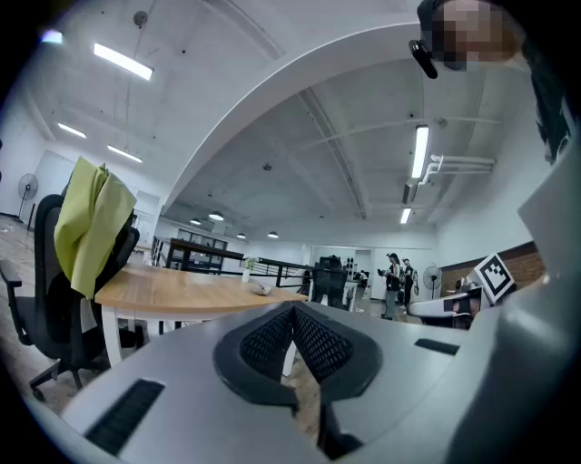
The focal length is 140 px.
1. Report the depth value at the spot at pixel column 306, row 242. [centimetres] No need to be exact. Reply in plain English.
The camera sees the spot at pixel column 306, row 242 at a depth of 619 cm.
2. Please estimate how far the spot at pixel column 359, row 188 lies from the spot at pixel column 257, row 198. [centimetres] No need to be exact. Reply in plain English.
The real-world distance between the spot at pixel column 359, row 188 and the spot at pixel column 257, row 198 is approximately 376 cm.
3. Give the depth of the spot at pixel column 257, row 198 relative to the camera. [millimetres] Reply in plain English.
From the lens, the spot at pixel column 257, row 198 is about 5340 mm away.
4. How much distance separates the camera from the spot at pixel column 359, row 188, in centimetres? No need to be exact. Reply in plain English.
The estimated depth of the spot at pixel column 359, row 188 from the camera is 372 cm.
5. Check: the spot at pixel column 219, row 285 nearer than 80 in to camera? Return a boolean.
True
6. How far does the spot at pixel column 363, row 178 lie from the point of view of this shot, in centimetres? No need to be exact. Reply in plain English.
From where the picture was taken, the spot at pixel column 363, row 178 is about 342 cm away.
